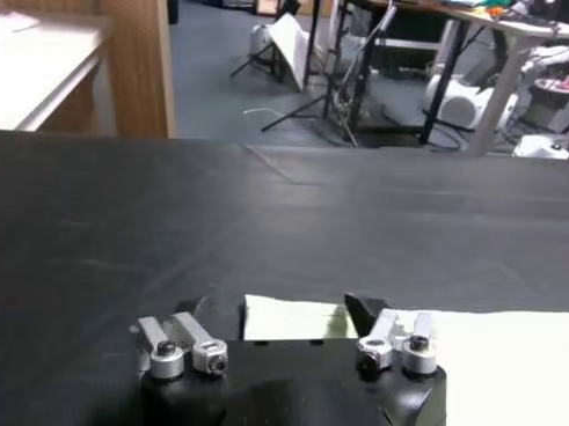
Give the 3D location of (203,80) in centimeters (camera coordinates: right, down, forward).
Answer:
(-63.2, -103.0, 293.2)

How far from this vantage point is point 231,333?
0.208m

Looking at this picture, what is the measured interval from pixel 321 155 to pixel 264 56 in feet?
10.915

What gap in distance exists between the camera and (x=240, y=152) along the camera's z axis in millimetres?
371

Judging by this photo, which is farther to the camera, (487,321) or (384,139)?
(384,139)

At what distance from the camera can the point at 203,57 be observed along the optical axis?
3417 mm

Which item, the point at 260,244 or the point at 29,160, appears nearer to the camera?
the point at 260,244

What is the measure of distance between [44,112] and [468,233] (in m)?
0.532

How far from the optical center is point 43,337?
190 mm

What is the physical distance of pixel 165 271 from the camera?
0.238 meters

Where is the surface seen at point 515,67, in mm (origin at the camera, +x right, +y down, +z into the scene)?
(847, -534, 1432)

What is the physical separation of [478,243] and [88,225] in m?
0.293

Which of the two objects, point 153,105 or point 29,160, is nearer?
point 29,160

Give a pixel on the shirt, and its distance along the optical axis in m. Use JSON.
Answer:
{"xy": [294, 318], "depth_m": 0.219}

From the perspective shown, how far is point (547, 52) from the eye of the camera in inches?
65.66

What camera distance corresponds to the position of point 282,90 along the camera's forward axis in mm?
2929

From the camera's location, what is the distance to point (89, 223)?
0.263 meters
